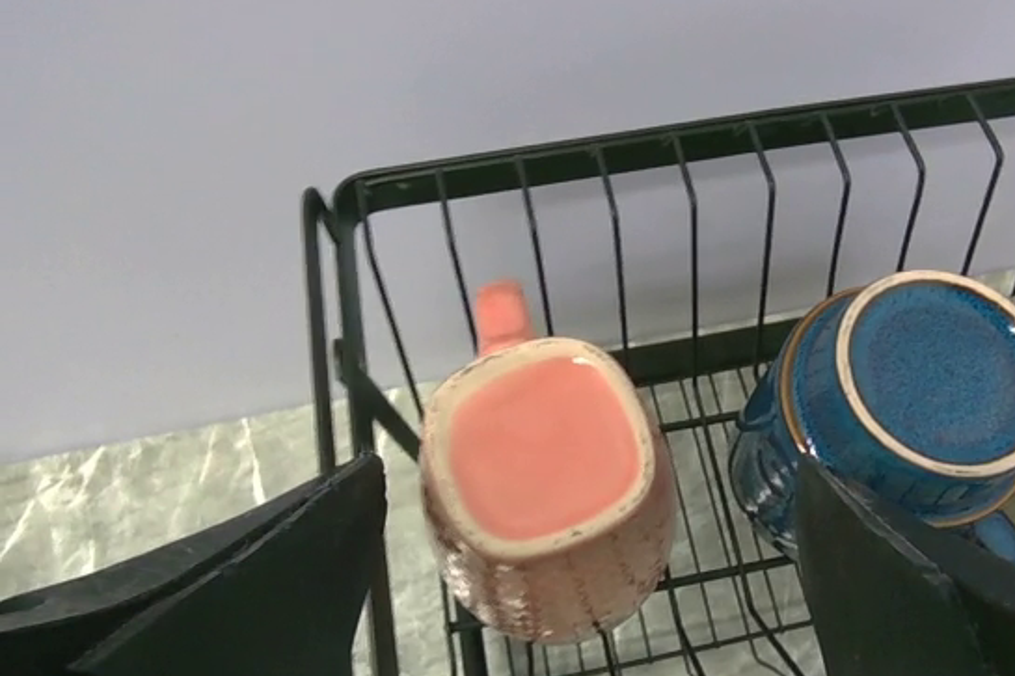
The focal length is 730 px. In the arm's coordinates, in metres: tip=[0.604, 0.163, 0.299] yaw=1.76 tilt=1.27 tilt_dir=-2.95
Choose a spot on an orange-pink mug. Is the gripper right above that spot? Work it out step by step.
Orange-pink mug: pixel (544, 481)
Where the gripper would land: (583, 477)
Error right in the picture ≈ -0.007 m
Error up in the picture ≈ -0.003 m
Picture right, in the arm's axes = (cos(yaw), sin(yaw)) = (cos(1.76), sin(1.76)) = (-0.188, 0.982)
Picture up, in the arm's axes = (-sin(yaw), cos(yaw)) = (-0.982, -0.188)
Move = error right × picture right + error up × picture up = -0.007 × (-0.188, 0.982) + (-0.003) × (-0.982, -0.188) = (0.004, -0.006) m
New position = tip + move = (0.604, 0.163) + (0.004, -0.006) = (0.608, 0.157) m
Length of the move = √(0.004² + (-0.006)²) = 0.007 m
Lined up (within 0.02 m)? 0.007 < 0.02, so yes
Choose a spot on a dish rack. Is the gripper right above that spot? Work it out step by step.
Dish rack: pixel (747, 129)
Where the gripper would land: (583, 477)
Error right in the picture ≈ 0.045 m
Error up in the picture ≈ 0.112 m
Picture right, in the arm's axes = (cos(yaw), sin(yaw)) = (cos(1.76), sin(1.76)) = (-0.188, 0.982)
Picture up, in the arm's axes = (-sin(yaw), cos(yaw)) = (-0.982, -0.188)
Move = error right × picture right + error up × picture up = 0.045 × (-0.188, 0.982) + 0.112 × (-0.982, -0.188) = (-0.118, 0.023) m
New position = tip + move = (0.604, 0.163) + (-0.118, 0.023) = (0.486, 0.186) m
Length of the move = √((-0.118)² + 0.023²) = 0.120 m
Lined up (within 0.02 m)? 0.120 ≥ 0.02, so no
